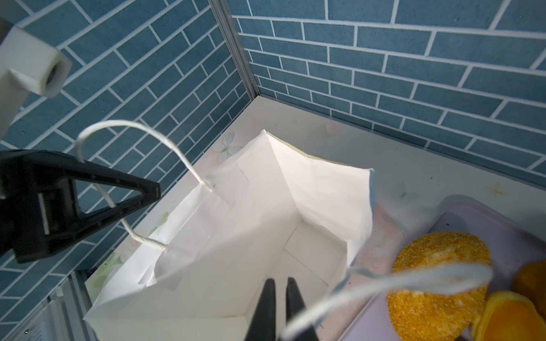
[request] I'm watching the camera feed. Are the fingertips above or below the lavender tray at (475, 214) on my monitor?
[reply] below
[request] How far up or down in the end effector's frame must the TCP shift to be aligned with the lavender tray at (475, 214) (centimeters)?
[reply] 12.1 cm down
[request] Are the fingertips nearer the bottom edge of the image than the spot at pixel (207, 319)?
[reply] no
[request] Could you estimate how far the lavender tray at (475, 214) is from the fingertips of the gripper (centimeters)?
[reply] about 43.5 cm
